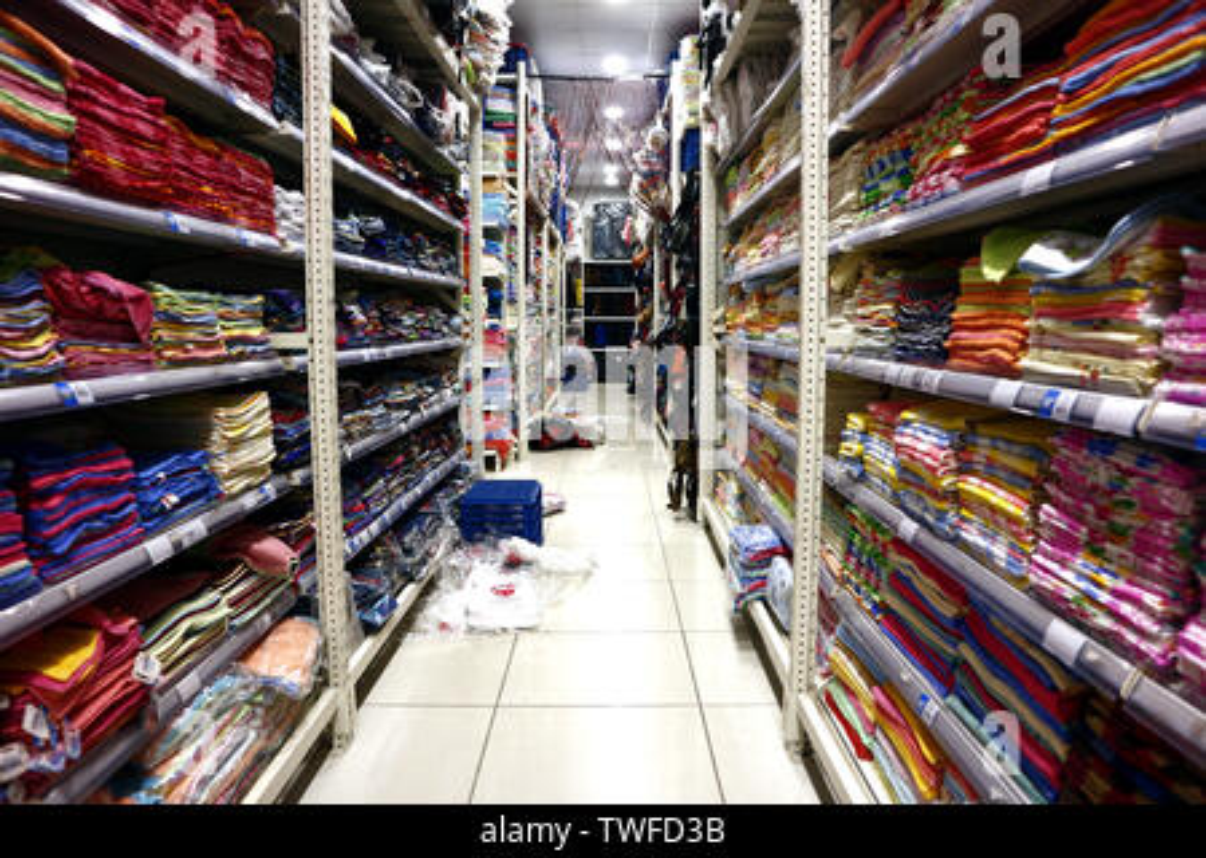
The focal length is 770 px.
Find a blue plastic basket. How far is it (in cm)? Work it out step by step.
Position in the image: (502, 510)
Edges: (462, 510), (542, 508)
Size in pixels = sqrt((542 - 462)^2 + (510 - 508)^2) = 80 px
Real size ≈ 37.3 cm
Distance = focal length * real size / size in pixels = 770 * 37.3 / 80 = 359.0 cm
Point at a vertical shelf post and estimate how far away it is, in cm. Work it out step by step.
Position in the image: (475, 285)
Edges: (475, 100), (478, 473)
Size in pixels = sqrt((478 - 475)^2 + (473 - 100)^2) = 373 px
Real size ≈ 196.4 cm
Distance = focal length * real size / size in pixels = 770 * 196.4 / 373 = 405.4 cm
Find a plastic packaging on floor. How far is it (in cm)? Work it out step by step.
Position in the image: (502, 585)
Edges: (419, 618), (593, 561)
Size in pixels = sqrt((593 - 419)^2 + (618 - 561)^2) = 183 px
Real size ≈ 77.5 cm
Distance = focal length * real size / size in pixels = 770 * 77.5 / 183 = 326.1 cm
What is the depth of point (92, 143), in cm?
160.1
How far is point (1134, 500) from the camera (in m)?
1.357
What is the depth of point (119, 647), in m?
1.628
